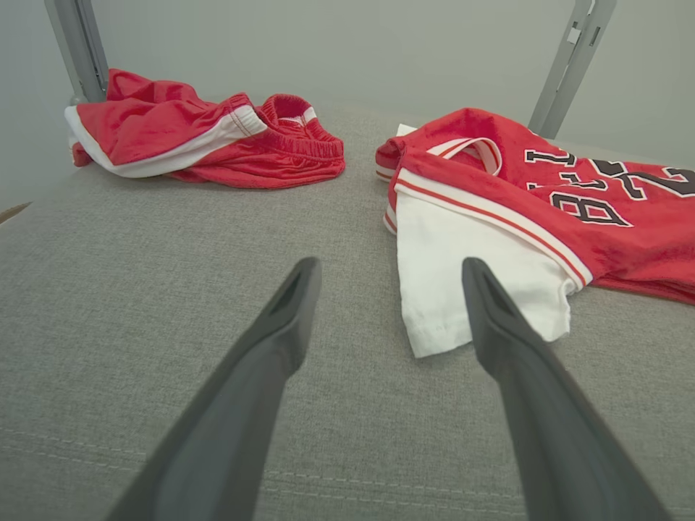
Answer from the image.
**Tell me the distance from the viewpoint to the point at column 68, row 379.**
Depth: 0.197 m.

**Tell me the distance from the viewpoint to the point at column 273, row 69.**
Depth: 0.769 m.

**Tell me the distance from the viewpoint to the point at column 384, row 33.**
Depth: 0.691 m.

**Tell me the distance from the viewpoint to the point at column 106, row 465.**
Depth: 0.185 m.

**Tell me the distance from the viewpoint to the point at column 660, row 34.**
Depth: 0.603 m.

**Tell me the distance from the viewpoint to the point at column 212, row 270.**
Depth: 0.242 m.

